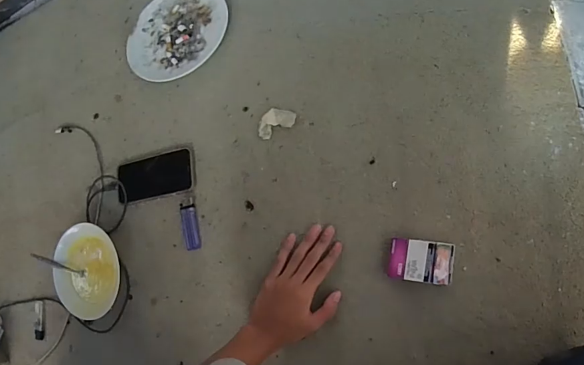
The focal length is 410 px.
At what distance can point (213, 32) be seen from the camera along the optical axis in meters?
0.66

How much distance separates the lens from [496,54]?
22.26 inches

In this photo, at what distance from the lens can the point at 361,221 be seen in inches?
22.53

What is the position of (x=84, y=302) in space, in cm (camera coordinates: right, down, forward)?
(-36.7, 19.3, 63.4)

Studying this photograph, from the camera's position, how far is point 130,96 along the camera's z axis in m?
0.69

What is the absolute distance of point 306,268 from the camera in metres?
0.57

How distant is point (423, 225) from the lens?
21.64 inches

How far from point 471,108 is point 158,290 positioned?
0.56m

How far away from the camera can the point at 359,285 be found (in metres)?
0.56

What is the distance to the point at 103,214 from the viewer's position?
66.8cm

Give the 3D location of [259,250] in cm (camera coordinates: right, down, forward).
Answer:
(-4.8, 9.9, 60.3)

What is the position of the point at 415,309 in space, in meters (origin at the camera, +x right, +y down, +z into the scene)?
(0.173, 0.173, 0.535)

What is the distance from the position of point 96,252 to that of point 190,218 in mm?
177

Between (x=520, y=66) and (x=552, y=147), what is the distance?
136 millimetres

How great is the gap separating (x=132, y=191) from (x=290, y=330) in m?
1.63

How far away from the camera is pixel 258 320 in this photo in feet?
1.78
